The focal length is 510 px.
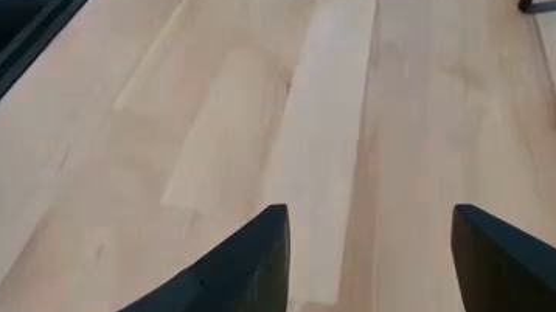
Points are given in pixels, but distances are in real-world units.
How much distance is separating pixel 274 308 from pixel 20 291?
0.167m

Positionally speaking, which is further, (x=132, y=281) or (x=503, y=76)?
(x=503, y=76)

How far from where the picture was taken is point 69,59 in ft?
1.018

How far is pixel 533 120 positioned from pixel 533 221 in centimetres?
8.5

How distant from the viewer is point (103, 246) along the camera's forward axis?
0.232 metres

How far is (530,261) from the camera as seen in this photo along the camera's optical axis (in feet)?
0.244

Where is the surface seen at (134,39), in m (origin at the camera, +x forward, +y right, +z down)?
(0.328, -0.090, -0.074)

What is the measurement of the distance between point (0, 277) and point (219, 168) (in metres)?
0.105

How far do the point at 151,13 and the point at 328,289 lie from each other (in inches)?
8.91

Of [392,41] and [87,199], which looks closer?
[87,199]

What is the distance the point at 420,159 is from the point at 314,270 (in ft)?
0.316

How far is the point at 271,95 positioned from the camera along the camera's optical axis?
12.06 inches

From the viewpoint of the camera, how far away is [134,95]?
0.970ft

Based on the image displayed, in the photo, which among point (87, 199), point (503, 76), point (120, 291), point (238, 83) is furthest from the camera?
point (503, 76)

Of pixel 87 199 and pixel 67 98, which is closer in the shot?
pixel 87 199

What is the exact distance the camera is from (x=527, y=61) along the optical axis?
0.358m

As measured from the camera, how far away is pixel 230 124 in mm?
287

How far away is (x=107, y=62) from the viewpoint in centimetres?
31.1

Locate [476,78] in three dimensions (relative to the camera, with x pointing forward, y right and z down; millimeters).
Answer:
(337, 138, -54)

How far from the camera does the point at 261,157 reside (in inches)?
10.75

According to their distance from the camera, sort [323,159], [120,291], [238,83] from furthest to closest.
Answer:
[238,83], [323,159], [120,291]

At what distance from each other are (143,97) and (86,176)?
61 mm

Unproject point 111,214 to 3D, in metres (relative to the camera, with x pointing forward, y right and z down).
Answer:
(0.243, -0.076, 0.027)
